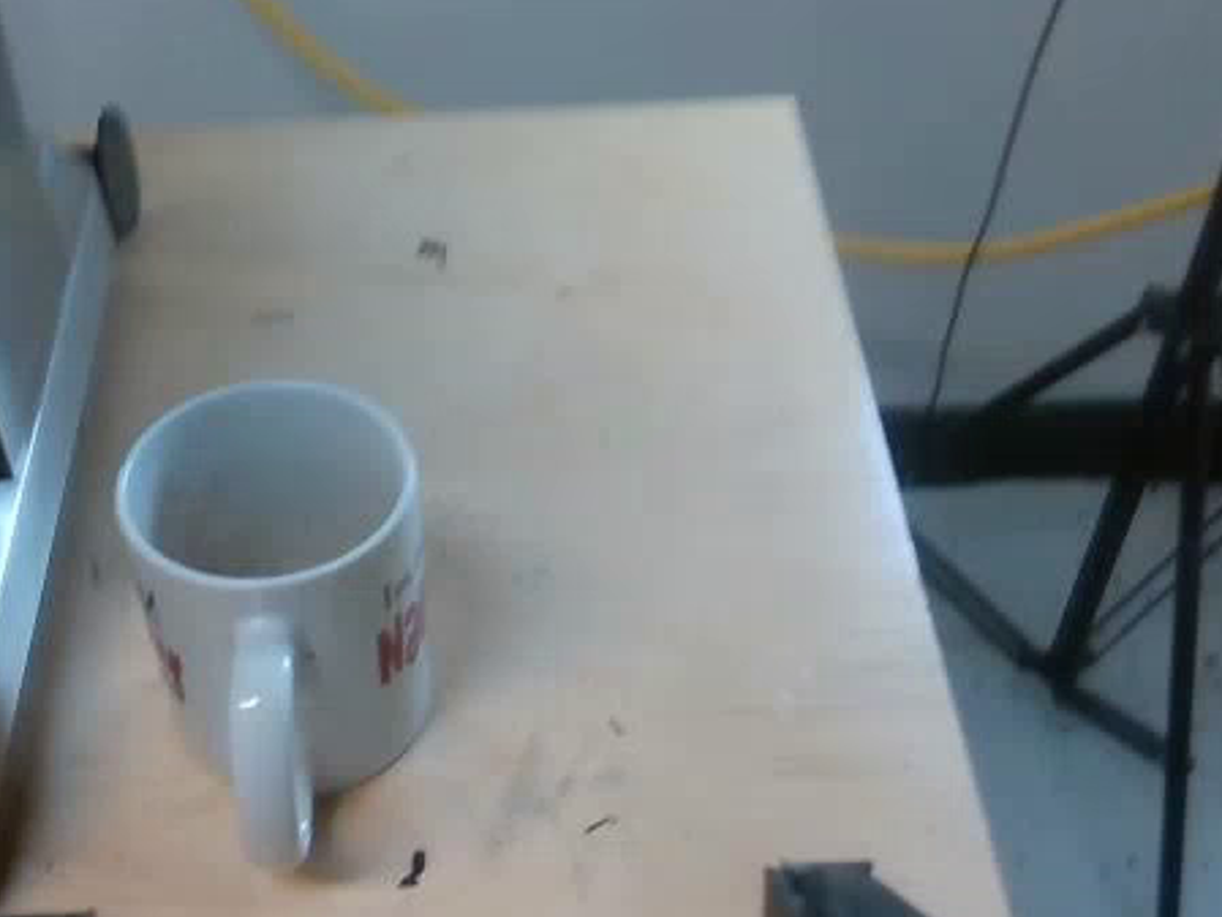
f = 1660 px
The black tripod located at <1117, 493> — depth? Give it in cm. Leave out the unit. 127.0
The white mug located at <287, 580> — how wide is it in reality? Give it in cm. Leave out the unit. 7.6
I'd like the real length of the white mug located at <287, 580>, please. Give it in cm. Leave out the unit. 12.1
